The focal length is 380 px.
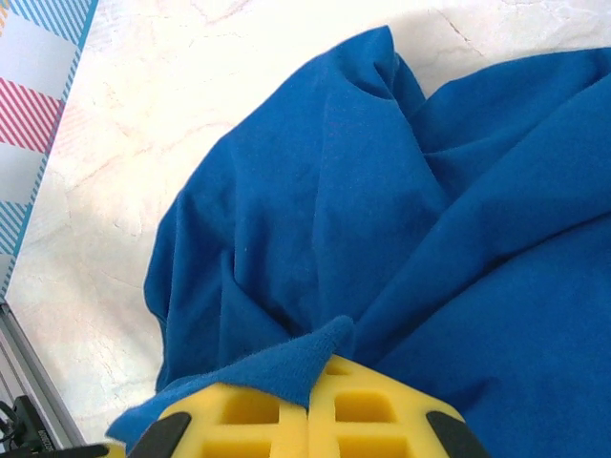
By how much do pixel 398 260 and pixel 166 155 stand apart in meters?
0.273

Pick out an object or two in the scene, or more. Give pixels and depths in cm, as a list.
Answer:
- blue fabric [286, 358]: 8.1 cm

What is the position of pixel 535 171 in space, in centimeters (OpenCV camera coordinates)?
(9.0, -2.3, 14.3)

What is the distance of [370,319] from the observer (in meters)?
0.182

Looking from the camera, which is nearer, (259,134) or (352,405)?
(352,405)

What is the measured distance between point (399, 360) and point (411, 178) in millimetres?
84

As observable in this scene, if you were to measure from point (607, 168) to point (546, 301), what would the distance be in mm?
55

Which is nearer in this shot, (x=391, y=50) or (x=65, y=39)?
(x=391, y=50)

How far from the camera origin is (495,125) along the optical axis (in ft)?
0.556

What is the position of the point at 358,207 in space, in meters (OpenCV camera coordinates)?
(0.028, -0.011, 0.182)

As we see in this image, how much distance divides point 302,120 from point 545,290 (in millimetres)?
153

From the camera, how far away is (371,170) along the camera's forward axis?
0.176 meters

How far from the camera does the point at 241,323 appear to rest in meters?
0.233

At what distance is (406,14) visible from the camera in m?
0.236

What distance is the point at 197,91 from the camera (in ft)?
1.155

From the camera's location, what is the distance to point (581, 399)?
0.146 meters

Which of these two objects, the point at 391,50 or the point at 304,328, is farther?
the point at 304,328

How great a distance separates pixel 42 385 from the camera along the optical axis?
17.80 inches
